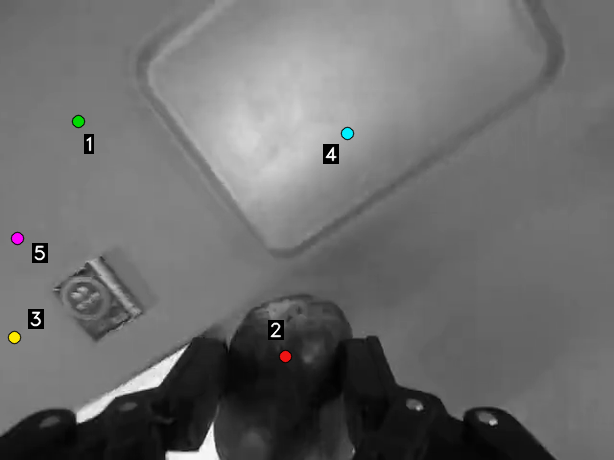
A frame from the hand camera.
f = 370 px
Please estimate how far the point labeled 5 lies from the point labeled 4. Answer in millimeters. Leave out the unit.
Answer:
363
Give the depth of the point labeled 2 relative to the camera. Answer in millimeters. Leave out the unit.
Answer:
125
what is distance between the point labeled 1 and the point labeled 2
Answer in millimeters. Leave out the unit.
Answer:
364
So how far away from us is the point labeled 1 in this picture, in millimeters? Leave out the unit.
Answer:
368
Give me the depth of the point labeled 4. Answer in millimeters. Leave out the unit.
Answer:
368
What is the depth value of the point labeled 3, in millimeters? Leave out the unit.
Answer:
410
